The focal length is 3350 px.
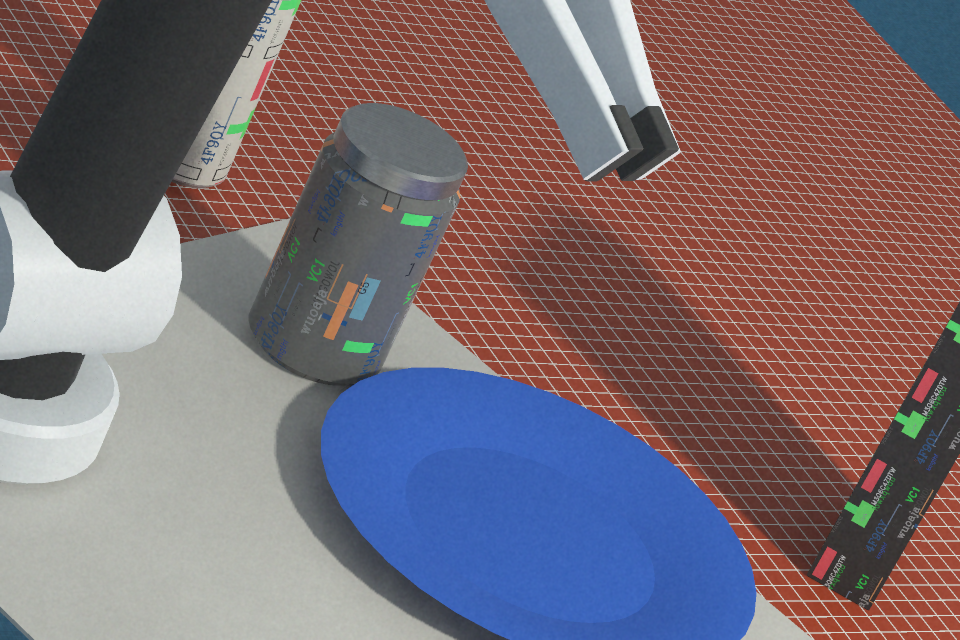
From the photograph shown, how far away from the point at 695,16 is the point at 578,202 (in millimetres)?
359

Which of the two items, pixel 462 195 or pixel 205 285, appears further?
pixel 462 195

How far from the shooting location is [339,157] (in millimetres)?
1717

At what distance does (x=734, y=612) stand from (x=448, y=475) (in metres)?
0.163

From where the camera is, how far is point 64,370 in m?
1.584

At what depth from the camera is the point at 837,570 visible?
1797 millimetres

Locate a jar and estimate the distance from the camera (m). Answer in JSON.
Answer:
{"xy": [358, 244], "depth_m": 1.717}

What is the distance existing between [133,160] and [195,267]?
31.5cm

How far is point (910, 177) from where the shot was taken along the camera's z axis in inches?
90.47

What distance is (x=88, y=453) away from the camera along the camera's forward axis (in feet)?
5.250

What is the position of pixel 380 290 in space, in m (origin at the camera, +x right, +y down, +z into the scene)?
(-0.051, -0.015, 1.733)

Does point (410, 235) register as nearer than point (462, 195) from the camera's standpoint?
Yes

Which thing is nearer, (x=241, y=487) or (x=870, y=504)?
(x=241, y=487)

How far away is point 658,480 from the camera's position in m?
1.794

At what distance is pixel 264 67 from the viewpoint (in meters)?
1.855

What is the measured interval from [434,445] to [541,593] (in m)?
0.116

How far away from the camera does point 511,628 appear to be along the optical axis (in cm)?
162.1

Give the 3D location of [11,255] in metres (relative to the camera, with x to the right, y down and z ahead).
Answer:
(-0.212, -0.029, 1.516)
